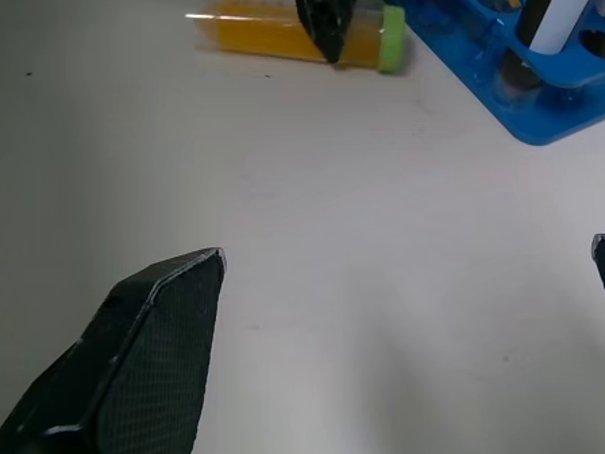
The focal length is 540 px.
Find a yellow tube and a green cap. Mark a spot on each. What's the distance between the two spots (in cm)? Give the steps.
Yellow tube: pixel (246, 26), depth ~ 27.9 cm
Green cap: pixel (392, 34), depth ~ 29.3 cm
Gap across the image ~ 7.7 cm
Depth gap = 29.3 - 27.9 = 1.4 cm
Total distance = sqrt(gap across the image**2 + depth gap**2) = sqrt(7.7**2 + 1.4**2) = 7.8 cm
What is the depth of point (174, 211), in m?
0.231
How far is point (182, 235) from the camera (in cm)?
22.5
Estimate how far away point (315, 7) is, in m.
0.263
